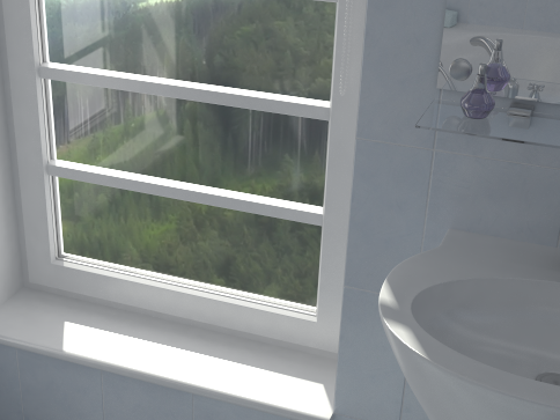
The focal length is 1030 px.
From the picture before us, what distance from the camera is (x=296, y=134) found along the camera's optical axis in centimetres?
233

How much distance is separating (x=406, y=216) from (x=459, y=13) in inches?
16.3

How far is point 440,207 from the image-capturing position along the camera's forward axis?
2045mm

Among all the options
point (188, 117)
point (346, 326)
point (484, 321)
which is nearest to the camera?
point (484, 321)

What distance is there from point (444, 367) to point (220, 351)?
1.03 metres

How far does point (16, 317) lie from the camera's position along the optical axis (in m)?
2.65

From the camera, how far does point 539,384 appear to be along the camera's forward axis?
1.58 metres

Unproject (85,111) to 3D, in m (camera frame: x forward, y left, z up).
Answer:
(2.50, 0.47, 0.24)

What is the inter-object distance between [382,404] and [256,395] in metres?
0.30

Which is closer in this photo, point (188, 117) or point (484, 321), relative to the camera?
point (484, 321)

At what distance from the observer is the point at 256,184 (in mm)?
2411

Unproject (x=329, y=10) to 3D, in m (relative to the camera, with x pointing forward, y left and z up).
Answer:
(2.19, -0.10, 0.41)

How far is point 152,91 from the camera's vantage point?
2.40 metres

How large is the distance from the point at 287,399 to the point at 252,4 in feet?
2.92

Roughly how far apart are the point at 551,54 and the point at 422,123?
25 centimetres

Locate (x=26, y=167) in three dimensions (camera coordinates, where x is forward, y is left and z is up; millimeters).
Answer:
(2604, 650, 111)

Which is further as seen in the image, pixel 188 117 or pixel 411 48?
pixel 188 117

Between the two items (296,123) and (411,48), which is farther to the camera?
(296,123)

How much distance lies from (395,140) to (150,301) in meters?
0.90

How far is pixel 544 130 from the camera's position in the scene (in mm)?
1808

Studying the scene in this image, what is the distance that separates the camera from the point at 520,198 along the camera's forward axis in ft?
6.51

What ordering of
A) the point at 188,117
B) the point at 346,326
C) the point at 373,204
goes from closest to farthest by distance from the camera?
the point at 373,204 → the point at 346,326 → the point at 188,117

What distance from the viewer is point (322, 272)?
2.42m
